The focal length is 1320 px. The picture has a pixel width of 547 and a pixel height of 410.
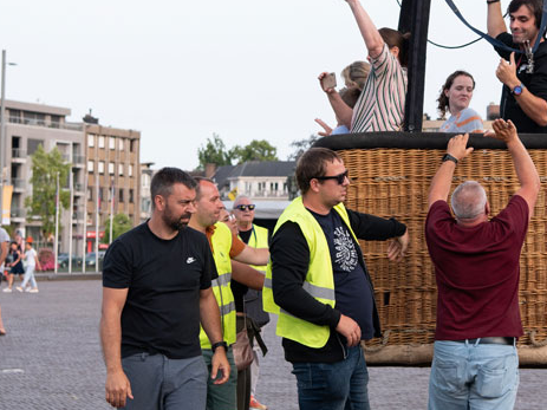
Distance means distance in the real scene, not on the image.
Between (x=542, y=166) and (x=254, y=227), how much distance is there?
2.96m

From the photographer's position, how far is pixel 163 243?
654 cm

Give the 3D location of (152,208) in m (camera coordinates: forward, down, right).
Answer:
(6.67, 0.02, -0.60)

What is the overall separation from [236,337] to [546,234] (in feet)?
7.98

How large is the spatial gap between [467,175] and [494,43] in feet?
2.89

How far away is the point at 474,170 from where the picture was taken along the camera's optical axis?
6777 mm

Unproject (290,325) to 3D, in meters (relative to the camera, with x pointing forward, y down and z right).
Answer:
(6.65, 0.60, 0.08)

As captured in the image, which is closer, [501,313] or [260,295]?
[501,313]

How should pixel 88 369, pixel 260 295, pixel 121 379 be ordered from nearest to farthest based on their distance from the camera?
pixel 121 379, pixel 260 295, pixel 88 369

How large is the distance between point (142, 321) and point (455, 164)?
1.73 m

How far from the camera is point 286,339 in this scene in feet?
21.9

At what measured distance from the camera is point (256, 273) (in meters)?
8.19

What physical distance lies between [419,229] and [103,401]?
674cm

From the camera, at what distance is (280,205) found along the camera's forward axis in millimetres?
18096

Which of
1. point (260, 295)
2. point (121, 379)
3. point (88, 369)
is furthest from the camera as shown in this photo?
point (88, 369)

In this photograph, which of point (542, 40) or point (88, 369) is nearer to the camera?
point (542, 40)

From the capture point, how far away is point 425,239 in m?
6.71

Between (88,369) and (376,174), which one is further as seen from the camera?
(88,369)

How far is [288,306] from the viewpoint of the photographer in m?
6.52

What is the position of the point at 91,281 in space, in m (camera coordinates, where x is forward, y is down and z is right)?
(58.53, 3.30, -7.83)

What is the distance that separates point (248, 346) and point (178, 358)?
2020mm

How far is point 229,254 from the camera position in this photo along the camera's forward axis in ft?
26.1

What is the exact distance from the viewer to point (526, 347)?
6.80 meters
